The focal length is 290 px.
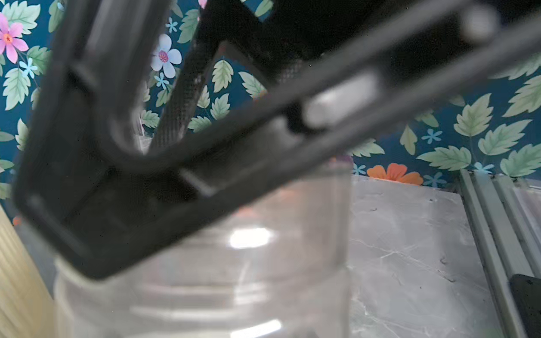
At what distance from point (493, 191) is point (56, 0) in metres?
0.822

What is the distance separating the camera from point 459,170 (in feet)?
1.995

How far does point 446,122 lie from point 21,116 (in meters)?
0.745

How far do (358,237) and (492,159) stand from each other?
0.288 m

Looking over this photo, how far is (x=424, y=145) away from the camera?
1.962ft

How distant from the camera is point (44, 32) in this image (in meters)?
0.450

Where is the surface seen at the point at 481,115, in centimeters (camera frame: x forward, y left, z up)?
(55.5, -33.5, 8.1)

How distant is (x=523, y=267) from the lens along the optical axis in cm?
45.7

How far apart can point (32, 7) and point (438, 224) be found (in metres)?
0.751

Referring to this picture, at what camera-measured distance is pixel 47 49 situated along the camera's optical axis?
0.460 meters

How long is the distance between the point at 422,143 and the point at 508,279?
23.8 cm

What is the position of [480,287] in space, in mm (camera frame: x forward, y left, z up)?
(433, -263, -145)

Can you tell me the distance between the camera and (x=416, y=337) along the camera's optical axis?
37.0cm

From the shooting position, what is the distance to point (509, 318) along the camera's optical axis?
0.401 m

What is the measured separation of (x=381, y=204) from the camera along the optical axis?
0.545 meters

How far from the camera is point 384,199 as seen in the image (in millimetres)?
557

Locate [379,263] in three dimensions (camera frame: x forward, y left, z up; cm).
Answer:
(44.7, -14.8, -12.7)
